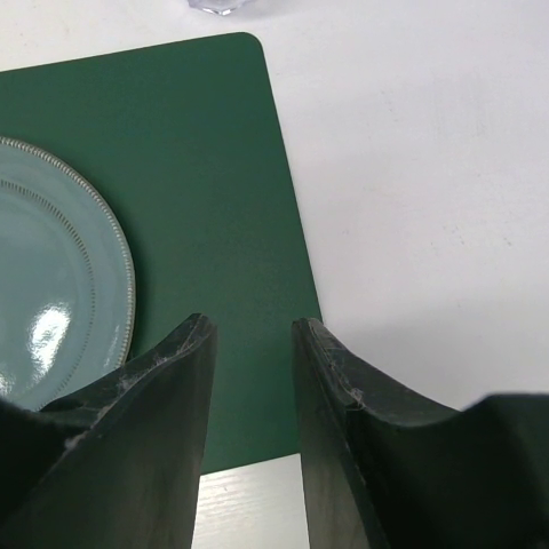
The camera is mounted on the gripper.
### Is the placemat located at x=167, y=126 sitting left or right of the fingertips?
Left

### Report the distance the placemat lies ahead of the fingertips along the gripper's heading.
About 7.8 in

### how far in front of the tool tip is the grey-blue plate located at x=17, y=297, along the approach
About 3.5 in

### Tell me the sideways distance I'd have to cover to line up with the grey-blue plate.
6.1 in to the left

